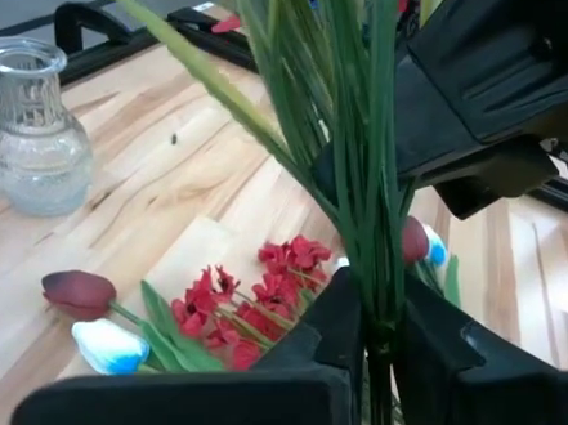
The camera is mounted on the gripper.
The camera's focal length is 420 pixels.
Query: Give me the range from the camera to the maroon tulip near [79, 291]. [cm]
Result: 29.0 cm
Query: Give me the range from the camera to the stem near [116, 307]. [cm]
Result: 31.3 cm
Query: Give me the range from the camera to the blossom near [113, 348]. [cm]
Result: 26.1 cm
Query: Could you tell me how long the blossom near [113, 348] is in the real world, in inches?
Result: 1.9 in
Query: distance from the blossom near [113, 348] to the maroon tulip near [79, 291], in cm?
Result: 5.8 cm
